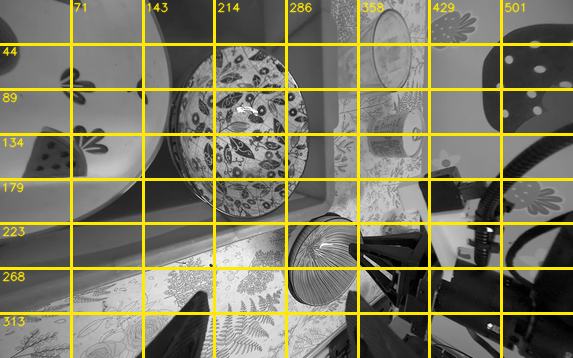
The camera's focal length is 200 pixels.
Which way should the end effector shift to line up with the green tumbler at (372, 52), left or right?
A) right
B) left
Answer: A
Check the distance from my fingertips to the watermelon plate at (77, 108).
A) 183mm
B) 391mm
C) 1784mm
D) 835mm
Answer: A
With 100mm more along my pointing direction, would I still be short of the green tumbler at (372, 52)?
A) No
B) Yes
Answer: B
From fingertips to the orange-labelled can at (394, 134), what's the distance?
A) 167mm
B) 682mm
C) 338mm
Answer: C
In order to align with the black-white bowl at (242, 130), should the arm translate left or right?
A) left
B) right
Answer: A
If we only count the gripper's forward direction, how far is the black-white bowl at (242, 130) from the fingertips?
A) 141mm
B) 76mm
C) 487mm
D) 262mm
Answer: A
